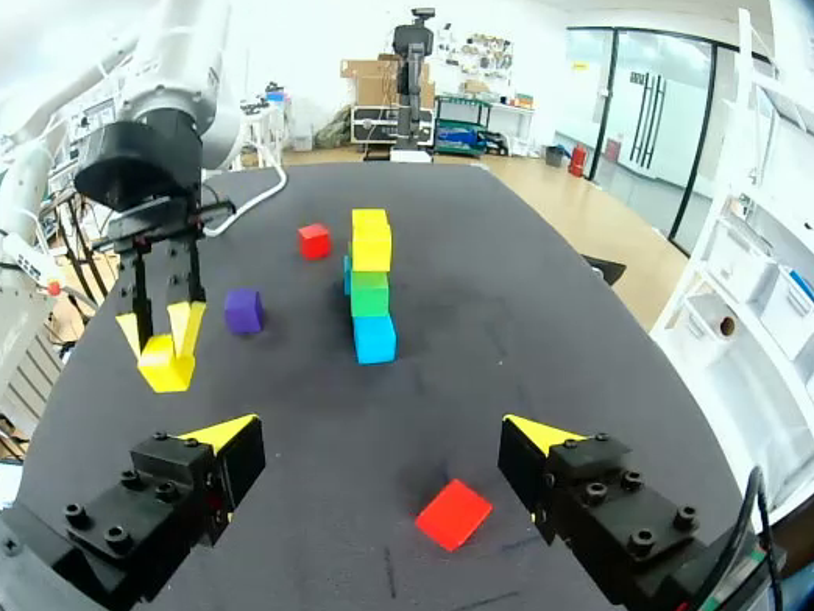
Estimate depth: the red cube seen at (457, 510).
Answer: 15.3 centimeters.
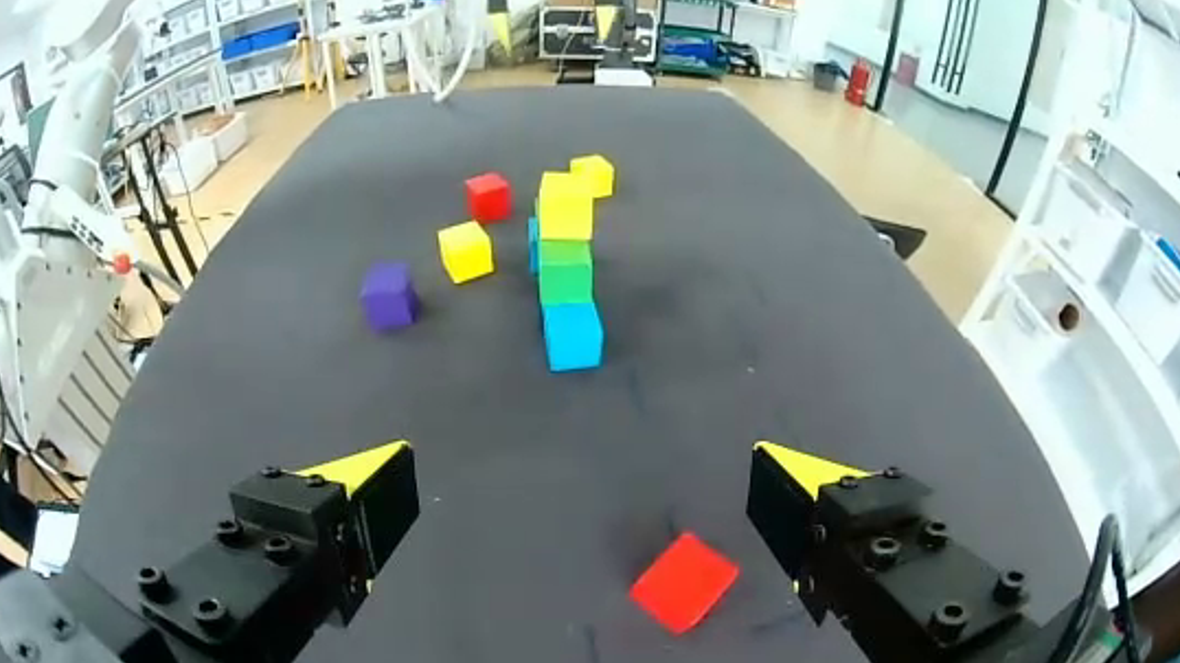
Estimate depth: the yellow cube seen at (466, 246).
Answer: 31.6 centimeters.
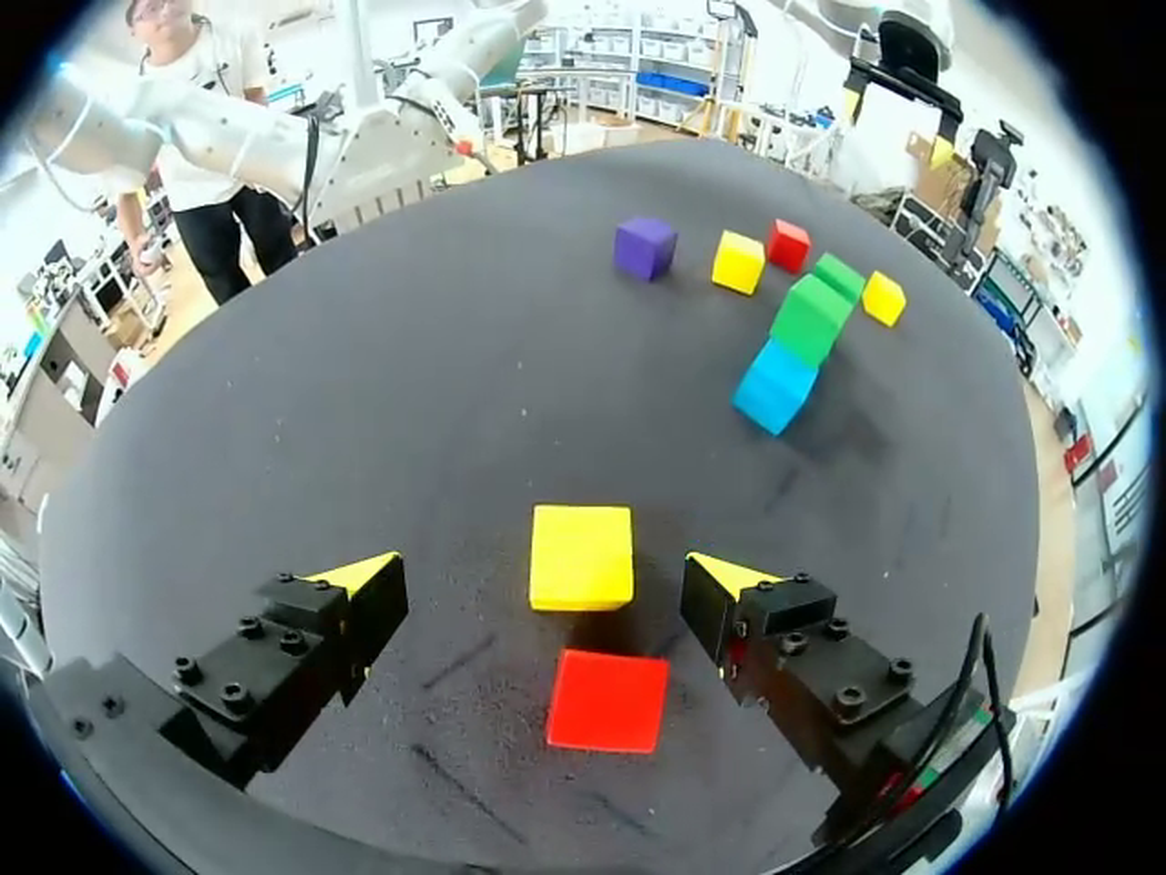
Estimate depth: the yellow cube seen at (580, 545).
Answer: 11.0 centimeters.
